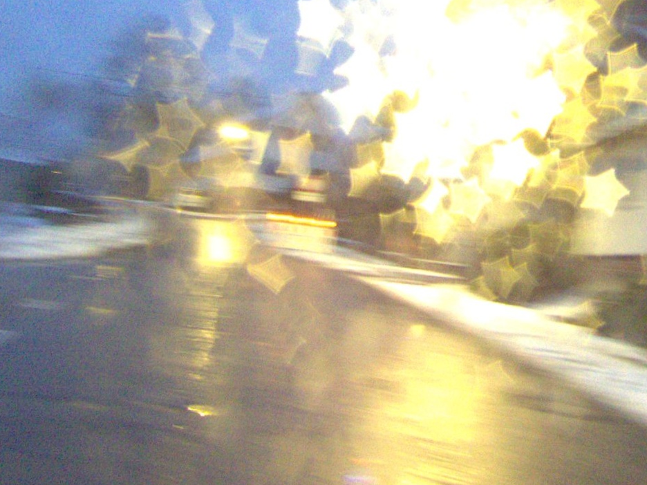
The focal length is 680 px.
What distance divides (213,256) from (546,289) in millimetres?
9907

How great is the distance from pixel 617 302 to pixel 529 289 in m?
3.77

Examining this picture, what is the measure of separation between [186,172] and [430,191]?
49505 millimetres

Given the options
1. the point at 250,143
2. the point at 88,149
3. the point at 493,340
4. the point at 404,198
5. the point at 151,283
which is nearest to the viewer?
the point at 493,340

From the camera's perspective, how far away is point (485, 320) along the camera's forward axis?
12464 mm

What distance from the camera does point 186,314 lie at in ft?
32.0

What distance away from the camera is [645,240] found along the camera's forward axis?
1321cm

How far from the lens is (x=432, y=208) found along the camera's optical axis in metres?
26.7

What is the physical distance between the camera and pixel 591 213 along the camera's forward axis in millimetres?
15968

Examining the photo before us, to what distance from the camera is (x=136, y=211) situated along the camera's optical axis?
1207 inches

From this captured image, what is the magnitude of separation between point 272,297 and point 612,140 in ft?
50.3

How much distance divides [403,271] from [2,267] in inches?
504

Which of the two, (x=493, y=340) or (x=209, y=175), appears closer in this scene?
(x=493, y=340)

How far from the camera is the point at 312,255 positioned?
27.0 metres

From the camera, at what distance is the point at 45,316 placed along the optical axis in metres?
8.55

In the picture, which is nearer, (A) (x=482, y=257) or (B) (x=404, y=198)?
(A) (x=482, y=257)

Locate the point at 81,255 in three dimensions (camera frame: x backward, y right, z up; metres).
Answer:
(-15.71, -5.15, -0.28)

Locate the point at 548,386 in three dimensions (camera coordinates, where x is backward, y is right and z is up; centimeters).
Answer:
(-755, 259, -160)

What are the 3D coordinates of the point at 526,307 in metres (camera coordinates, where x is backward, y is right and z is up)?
(-14.39, 4.42, -1.38)

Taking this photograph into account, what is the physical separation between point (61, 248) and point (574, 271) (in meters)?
11.2

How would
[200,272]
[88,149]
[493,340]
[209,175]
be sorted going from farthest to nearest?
[209,175], [88,149], [200,272], [493,340]

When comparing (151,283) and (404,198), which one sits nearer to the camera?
(151,283)

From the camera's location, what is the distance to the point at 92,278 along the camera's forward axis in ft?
41.0
